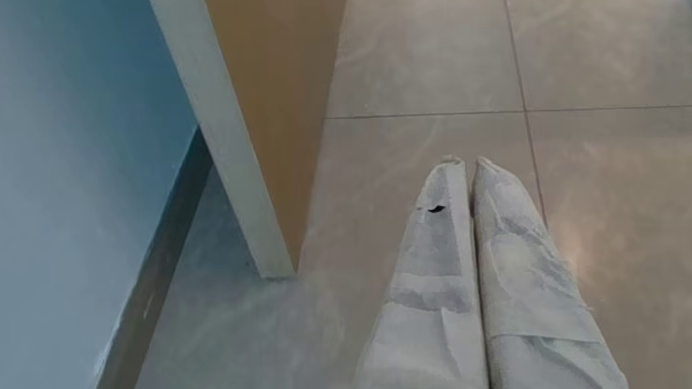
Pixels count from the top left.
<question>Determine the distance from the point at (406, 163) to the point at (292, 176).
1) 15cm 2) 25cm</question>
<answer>2) 25cm</answer>
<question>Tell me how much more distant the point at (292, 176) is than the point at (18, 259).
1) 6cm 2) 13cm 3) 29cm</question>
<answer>3) 29cm</answer>
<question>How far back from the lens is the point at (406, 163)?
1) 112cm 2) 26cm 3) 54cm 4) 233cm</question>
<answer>1) 112cm</answer>
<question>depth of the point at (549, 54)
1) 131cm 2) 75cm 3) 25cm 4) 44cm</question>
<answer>1) 131cm</answer>
